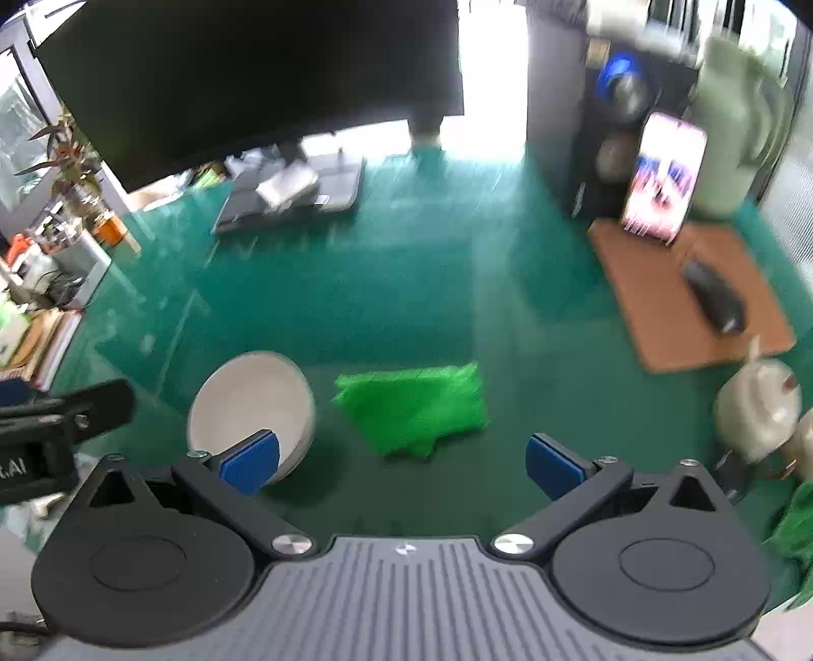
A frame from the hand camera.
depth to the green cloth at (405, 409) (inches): 11.4
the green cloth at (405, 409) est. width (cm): 6.5
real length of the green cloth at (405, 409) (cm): 10.5
